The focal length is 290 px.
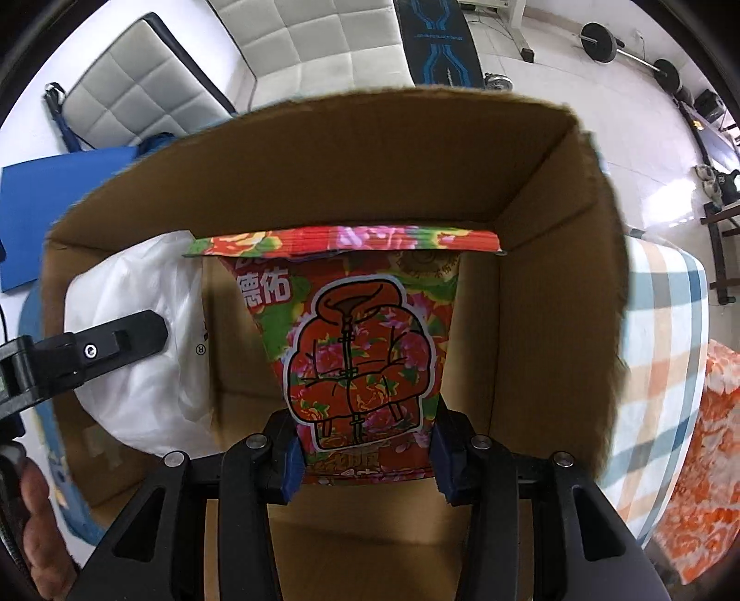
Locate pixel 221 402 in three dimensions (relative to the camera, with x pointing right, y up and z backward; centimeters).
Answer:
(-12.6, -7.6, -21.9)

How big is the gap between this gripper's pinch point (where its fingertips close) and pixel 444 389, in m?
0.083

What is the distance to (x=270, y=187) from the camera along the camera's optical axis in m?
0.140

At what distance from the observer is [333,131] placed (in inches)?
3.78

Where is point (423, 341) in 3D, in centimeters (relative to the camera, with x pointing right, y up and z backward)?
(1.6, -0.8, -8.1)

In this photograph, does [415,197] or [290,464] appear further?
[415,197]

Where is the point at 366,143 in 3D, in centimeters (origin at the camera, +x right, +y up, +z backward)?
(0.0, 7.2, -10.5)

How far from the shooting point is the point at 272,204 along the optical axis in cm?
16.2

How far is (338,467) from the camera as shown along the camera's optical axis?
0.313ft

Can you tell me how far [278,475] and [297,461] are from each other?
0.048 ft

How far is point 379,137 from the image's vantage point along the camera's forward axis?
0.100 meters

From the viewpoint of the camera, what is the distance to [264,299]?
7.6 cm

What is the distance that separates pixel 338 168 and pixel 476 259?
0.365 ft

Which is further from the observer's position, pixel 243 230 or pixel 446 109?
pixel 243 230

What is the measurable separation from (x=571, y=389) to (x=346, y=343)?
0.089 metres

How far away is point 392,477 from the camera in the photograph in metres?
0.099

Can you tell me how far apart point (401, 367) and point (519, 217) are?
11.5cm

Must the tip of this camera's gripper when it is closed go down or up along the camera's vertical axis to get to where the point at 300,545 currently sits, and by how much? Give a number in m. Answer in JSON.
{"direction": "down", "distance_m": 0.152}

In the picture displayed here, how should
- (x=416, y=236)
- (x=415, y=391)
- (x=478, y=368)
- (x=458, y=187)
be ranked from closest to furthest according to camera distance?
(x=416, y=236), (x=415, y=391), (x=458, y=187), (x=478, y=368)

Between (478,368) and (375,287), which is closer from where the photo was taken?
(375,287)

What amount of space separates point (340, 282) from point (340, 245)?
0.040 ft

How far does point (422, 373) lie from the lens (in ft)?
0.278

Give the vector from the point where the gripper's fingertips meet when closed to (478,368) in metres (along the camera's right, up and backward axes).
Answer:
(0.076, -0.001, -0.057)

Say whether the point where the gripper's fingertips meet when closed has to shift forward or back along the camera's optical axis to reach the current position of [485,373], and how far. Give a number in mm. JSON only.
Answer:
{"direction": "forward", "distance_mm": 56}

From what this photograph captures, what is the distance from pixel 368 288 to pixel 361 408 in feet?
0.127

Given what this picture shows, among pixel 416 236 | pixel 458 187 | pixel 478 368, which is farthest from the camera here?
pixel 478 368

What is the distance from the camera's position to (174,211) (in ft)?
0.489
